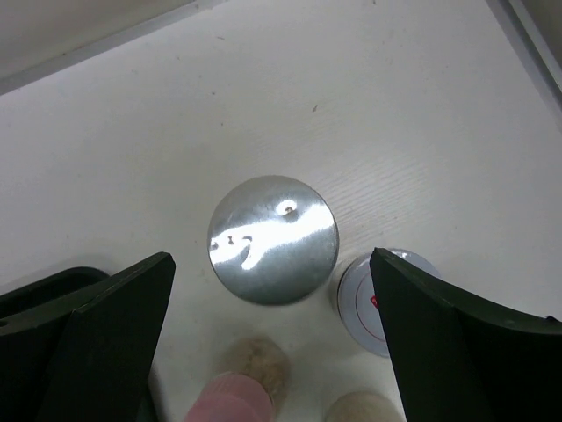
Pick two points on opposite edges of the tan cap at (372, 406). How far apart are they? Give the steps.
Physical size ≈ 5.2 cm
Edges: (330, 406), (395, 406)
Size in pixels = 395 − 330 = 65 px
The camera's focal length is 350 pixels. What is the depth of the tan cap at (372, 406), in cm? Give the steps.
Depth = focal length × physical size / size in pixels = 350 × 5.2 / 65 = 28.0 cm
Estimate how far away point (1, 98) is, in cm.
33.8
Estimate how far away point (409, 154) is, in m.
0.30
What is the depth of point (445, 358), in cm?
8.1
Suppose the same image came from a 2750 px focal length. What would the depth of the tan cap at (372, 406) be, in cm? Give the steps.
Depth = focal length × physical size / size in pixels = 2750 × 5.2 / 65 = 220.0 cm
